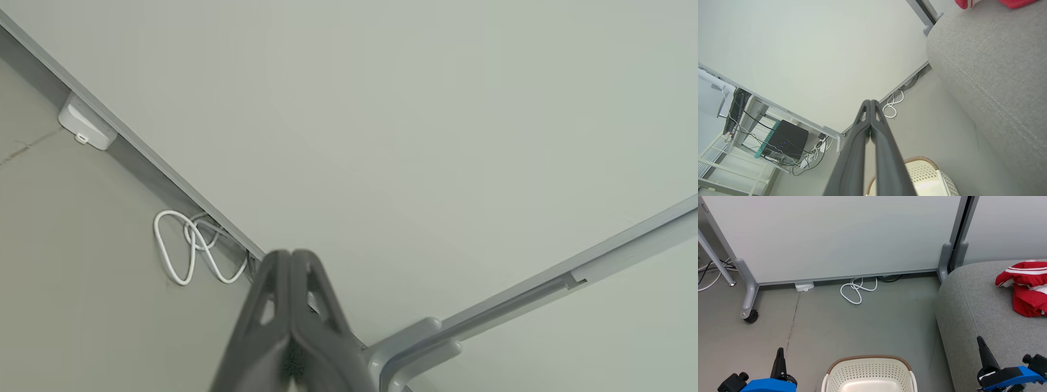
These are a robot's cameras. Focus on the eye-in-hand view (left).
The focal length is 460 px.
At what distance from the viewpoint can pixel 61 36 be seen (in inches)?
26.79

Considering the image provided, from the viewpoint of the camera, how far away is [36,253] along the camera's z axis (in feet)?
1.858

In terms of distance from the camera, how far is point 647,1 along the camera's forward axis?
641mm

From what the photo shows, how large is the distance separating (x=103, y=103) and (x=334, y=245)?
0.463m

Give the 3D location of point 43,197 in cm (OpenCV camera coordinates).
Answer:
(-44.0, 0.2, 62.4)

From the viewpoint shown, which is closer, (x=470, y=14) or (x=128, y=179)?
(x=470, y=14)

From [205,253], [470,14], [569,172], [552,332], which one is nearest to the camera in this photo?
[470,14]

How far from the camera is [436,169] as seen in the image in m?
0.766

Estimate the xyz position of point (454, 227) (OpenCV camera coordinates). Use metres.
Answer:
(0.181, 0.055, 0.819)

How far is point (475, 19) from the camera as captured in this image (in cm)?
65.9

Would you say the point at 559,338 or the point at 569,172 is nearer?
the point at 569,172

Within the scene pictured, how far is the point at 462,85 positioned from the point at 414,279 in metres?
0.367

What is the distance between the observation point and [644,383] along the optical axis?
97.0cm

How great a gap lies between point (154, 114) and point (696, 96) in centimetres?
80.9

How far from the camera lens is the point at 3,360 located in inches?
18.06

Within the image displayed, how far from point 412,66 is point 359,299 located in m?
0.455

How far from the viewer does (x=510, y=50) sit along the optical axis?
0.676 meters

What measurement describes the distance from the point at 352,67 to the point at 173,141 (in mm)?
322

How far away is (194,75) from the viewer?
27.75 inches

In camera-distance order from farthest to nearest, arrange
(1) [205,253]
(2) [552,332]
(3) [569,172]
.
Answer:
(2) [552,332]
(1) [205,253]
(3) [569,172]

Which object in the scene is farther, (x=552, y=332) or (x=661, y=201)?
(x=552, y=332)

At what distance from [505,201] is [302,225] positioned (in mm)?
346

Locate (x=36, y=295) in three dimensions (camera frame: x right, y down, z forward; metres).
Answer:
(-0.393, 0.124, 0.535)
